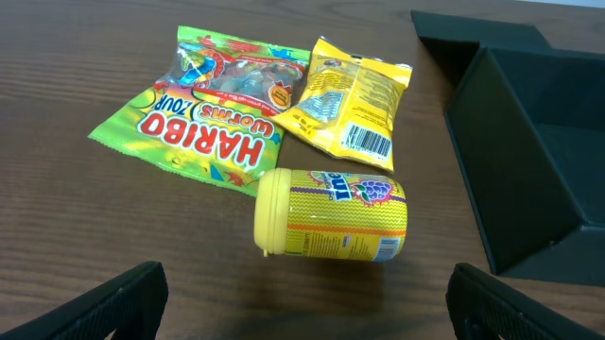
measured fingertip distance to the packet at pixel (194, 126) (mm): 205
